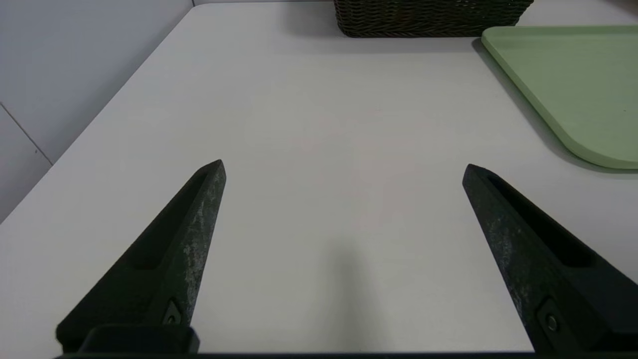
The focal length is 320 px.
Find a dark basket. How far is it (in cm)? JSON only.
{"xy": [429, 19], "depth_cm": 41.0}
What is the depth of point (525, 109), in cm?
30.7
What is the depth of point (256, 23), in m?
0.479
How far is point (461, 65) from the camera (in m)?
0.373
